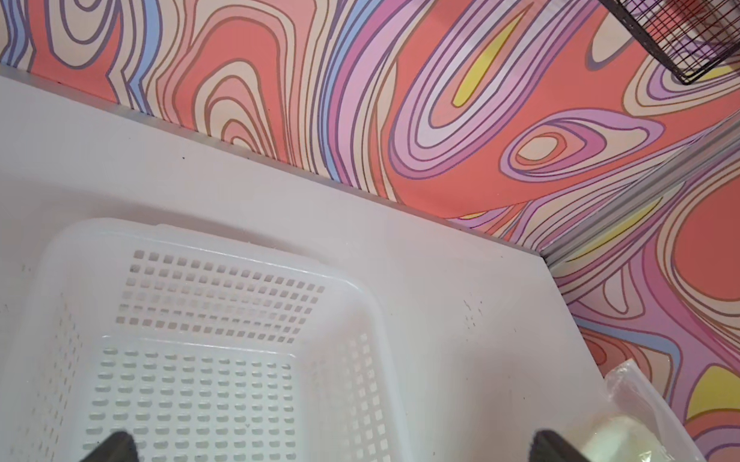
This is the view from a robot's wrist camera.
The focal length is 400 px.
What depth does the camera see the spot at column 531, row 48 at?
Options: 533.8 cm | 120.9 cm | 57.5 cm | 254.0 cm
57.5 cm

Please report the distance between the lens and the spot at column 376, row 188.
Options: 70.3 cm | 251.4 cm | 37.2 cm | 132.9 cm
70.3 cm

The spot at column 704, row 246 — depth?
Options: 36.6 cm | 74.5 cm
74.5 cm

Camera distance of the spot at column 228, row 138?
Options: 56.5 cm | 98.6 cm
56.5 cm

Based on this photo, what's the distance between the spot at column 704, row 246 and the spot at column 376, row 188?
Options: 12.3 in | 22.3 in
22.3 in

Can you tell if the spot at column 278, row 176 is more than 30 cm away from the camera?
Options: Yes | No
Yes

